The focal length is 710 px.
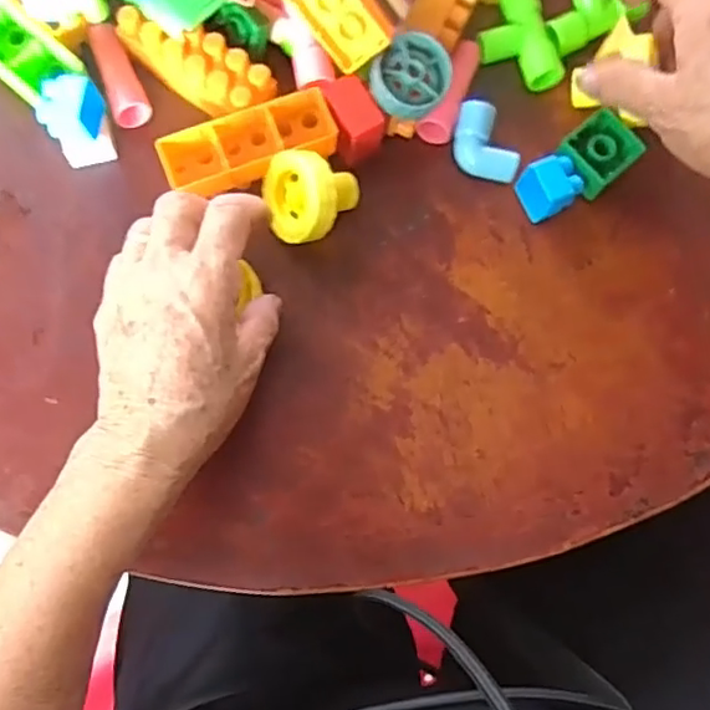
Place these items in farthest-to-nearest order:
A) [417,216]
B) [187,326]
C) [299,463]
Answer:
[417,216] → [299,463] → [187,326]

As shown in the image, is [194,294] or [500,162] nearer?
[194,294]

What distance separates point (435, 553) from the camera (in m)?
0.352

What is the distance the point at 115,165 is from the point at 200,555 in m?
0.221

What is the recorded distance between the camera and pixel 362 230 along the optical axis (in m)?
0.388

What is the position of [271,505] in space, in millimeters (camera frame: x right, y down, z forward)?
(-42, 77, 351)

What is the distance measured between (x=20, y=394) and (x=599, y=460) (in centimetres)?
30.3

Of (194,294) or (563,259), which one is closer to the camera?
(194,294)

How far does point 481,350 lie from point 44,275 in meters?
0.240

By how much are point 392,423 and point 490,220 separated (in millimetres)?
126

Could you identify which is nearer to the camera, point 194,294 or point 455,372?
point 194,294

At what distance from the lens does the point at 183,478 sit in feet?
0.957

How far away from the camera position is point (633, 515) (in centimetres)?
36.6

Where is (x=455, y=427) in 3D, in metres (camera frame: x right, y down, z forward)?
(0.052, 0.038, 0.371)

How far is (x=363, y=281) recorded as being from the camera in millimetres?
382

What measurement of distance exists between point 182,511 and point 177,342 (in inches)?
3.85

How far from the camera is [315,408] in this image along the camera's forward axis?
367mm

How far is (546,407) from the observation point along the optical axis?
37.7 cm

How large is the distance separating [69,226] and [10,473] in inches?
5.46

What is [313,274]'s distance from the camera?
37.7 cm

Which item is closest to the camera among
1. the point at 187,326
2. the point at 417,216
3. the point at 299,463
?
the point at 187,326

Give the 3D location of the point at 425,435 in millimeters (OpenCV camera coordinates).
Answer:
(37, 43, 368)

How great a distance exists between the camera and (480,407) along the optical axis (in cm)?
37.4
